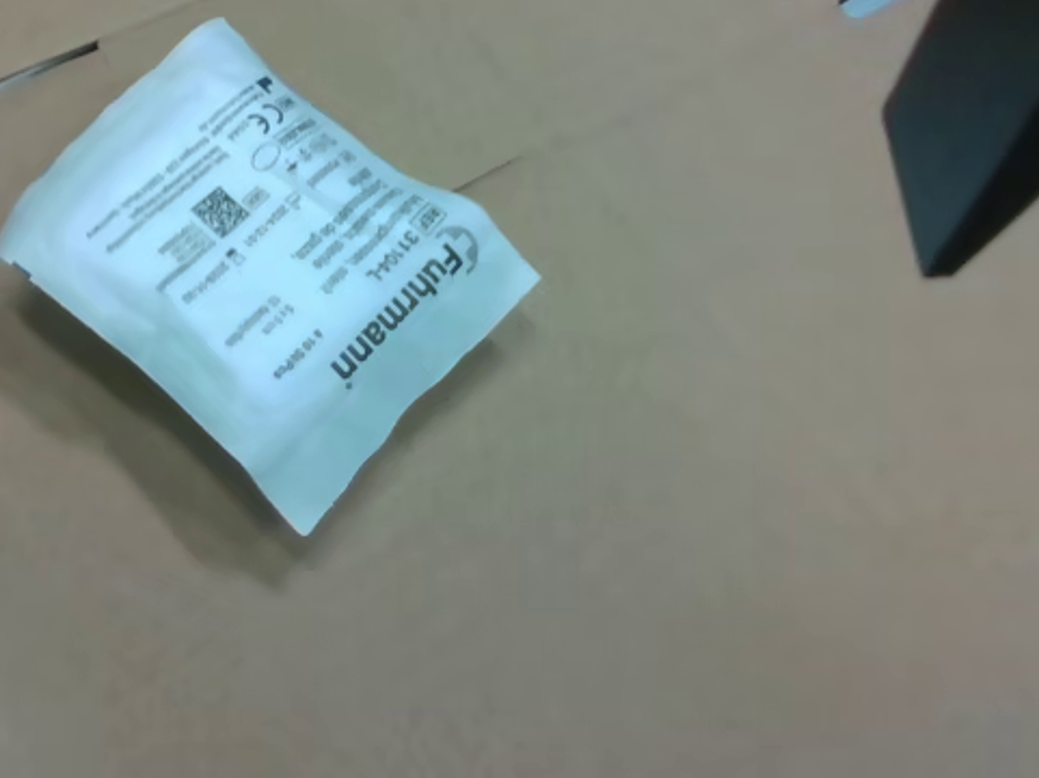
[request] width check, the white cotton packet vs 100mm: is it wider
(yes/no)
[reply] no
